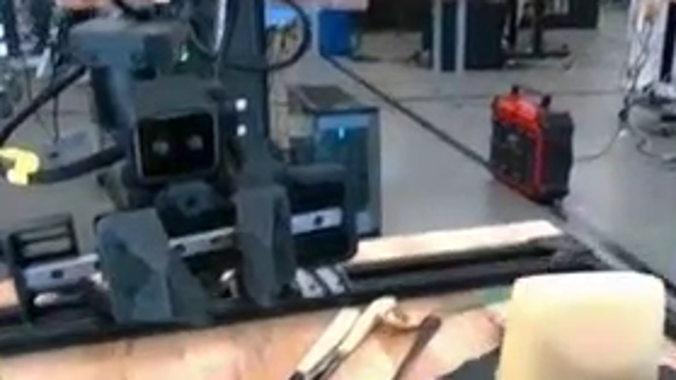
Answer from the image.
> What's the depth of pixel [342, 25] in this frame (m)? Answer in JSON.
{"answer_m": 5.914}
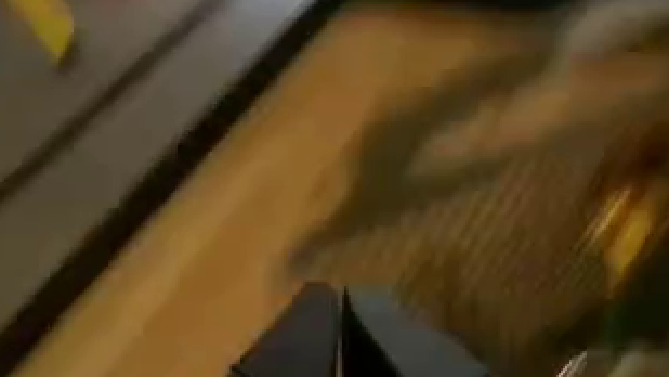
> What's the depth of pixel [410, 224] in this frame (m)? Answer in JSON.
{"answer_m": 0.478}
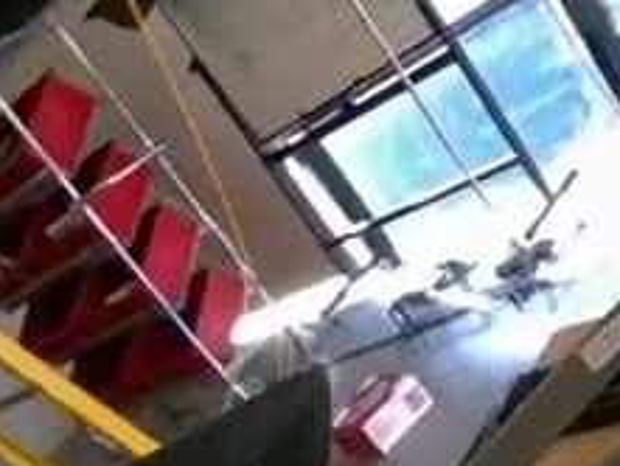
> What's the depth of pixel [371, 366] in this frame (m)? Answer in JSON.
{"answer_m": 3.350}
